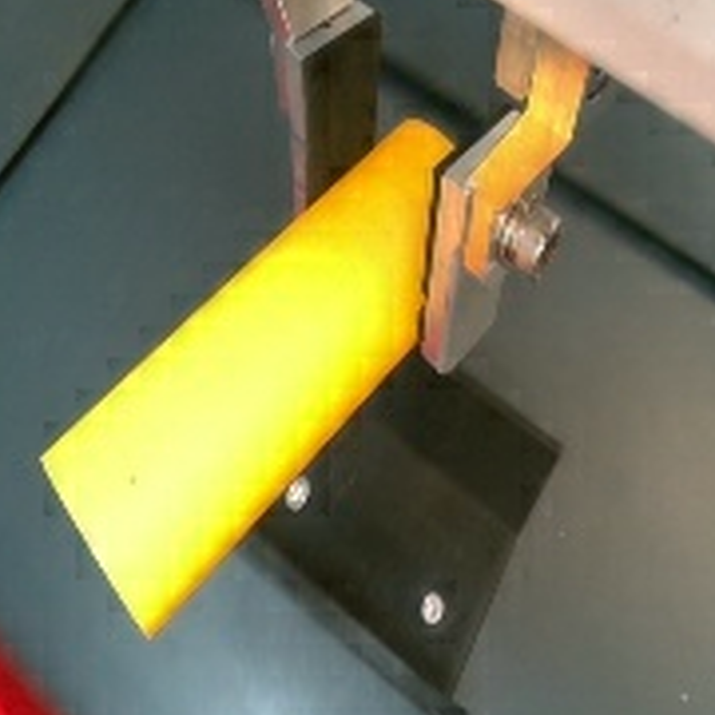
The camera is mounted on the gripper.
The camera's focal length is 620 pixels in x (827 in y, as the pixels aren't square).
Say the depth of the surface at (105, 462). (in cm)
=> About 11.0 cm from the camera.
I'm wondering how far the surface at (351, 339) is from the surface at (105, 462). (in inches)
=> It's about 2.0 in.
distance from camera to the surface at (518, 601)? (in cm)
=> Approximately 29.4 cm.
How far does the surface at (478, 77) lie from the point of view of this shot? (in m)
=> 0.358 m, roughly.
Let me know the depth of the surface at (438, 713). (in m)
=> About 0.219 m.
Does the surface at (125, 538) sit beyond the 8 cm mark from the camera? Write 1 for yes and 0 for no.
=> 1
